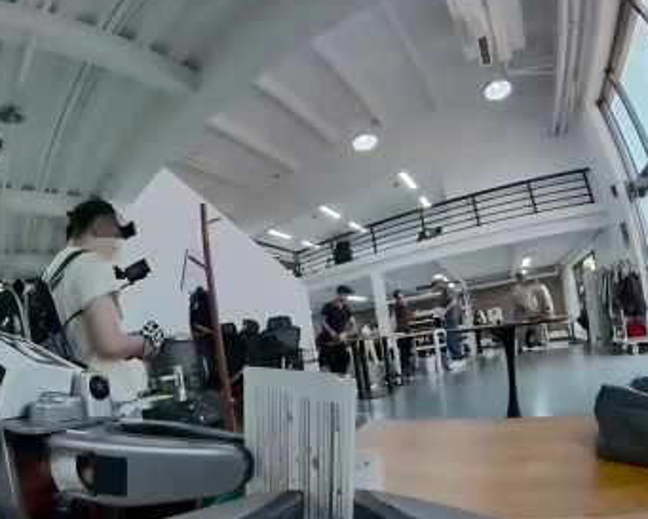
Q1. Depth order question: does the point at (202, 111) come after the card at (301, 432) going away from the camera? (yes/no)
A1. yes

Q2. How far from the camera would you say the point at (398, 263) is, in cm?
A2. 651.5

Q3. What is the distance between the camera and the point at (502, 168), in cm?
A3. 557.2

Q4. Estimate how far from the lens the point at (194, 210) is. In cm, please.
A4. 380.7

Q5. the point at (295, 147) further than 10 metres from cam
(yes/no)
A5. no

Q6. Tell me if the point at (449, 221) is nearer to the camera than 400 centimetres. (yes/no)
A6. no

